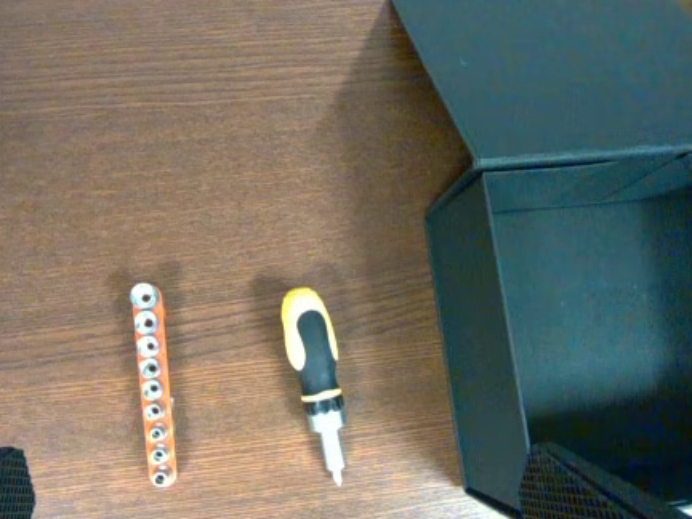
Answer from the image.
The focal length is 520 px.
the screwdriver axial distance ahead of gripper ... 7.3 in.
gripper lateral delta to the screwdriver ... Right: 0.8 in.
